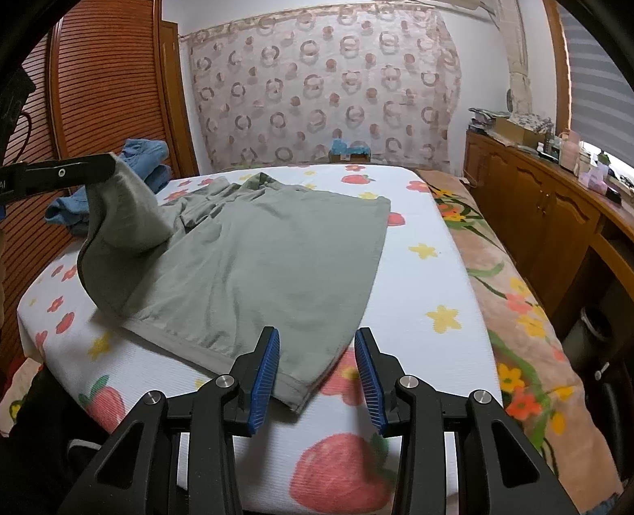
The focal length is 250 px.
Q1. Tell me how far into the scene point column 258, row 143 sits, measured from the camera. Report lengths in meters.
A1. 2.06 metres.

Q2. Which is farther from the spot the photo was taken from, point column 165, row 81 or point column 362, row 137?
A2. Point column 362, row 137.

Q3. Am I right that point column 201, row 154 is closer to the camera than point column 175, row 438, or not? True or false?
A3. False.

Q4. Please determine how far apart point column 258, row 143 and point column 175, row 438 are. Report lengths in meters.
A4. 2.32 metres.

Q5. Q: distance between point column 362, row 137 and point column 471, row 84? Report lengths in meters.
A5. 1.09 metres.

